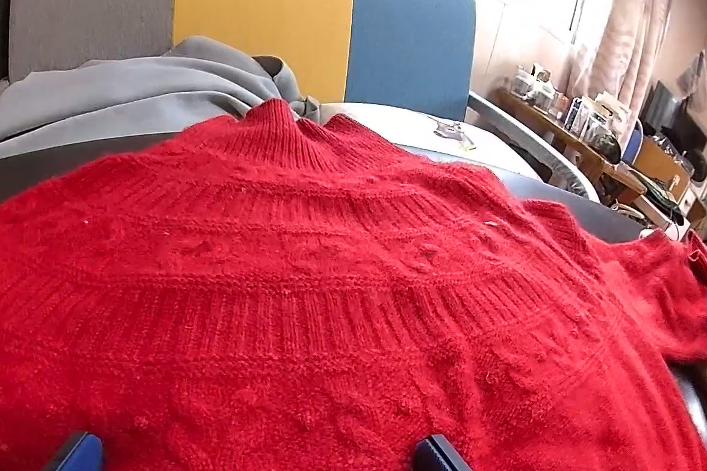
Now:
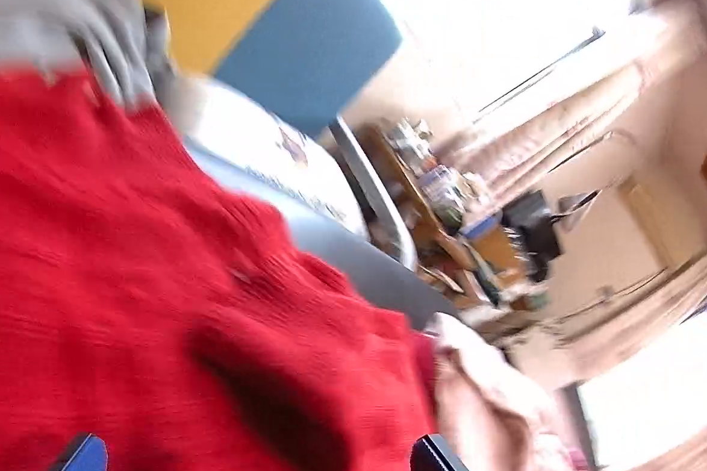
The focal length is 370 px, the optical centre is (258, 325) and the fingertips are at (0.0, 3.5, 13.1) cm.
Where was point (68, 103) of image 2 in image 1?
[280, 125]
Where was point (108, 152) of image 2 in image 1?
[333, 156]
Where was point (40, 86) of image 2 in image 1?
[236, 123]
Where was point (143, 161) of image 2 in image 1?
[365, 155]
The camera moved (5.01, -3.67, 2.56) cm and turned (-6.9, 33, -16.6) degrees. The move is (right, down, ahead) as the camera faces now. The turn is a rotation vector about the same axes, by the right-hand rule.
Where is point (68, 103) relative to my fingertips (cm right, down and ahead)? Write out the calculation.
Same point in image 1: (280, 125)
Lens distortion: too large to triangulate
Depth by eye ≈ 17.1 cm
Right of the camera ≈ -11.4 cm
Down from the camera ≈ -13.4 cm
Offset = (right, down, depth) - fingertips = (-11.4, -13.4, 17.1) - (0.0, 3.5, 13.1) = (-11.4, -16.9, 4.0) cm
Between the fingers? no
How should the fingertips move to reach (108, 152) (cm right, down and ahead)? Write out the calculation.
Same point in image 1: (333, 156)
Lens distortion: too large to triangulate
Depth by eye ≈ 19.4 cm
Right of the camera ≈ -9.2 cm
Down from the camera ≈ -10.5 cm
Offset = (right, down, depth) - fingertips = (-9.2, -10.5, 19.4) - (0.0, 3.5, 13.1) = (-9.2, -14.0, 6.3) cm
Between the fingers? no
